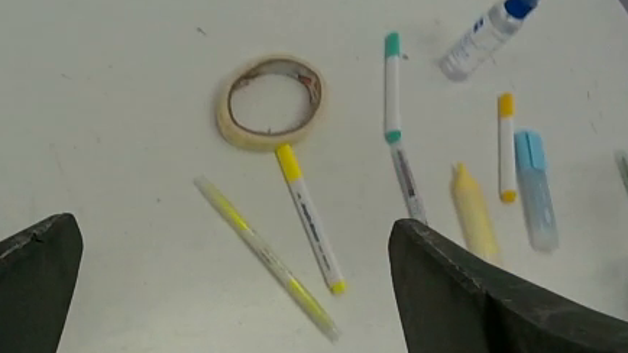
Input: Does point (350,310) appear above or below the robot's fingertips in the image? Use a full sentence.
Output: In the image, point (350,310) is below the robot's fingertips.
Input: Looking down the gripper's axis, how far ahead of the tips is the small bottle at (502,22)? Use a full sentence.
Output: The along-axis distance from the fingertips to the small bottle at (502,22) works out to 0.335 m.
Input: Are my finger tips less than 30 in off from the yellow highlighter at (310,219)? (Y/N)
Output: Y
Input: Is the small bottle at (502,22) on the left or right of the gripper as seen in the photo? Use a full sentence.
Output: Compared with the jaws, the small bottle at (502,22) is off to the right.
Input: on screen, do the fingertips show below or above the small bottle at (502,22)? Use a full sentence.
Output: In the photo, the fingertips are below the small bottle at (502,22).
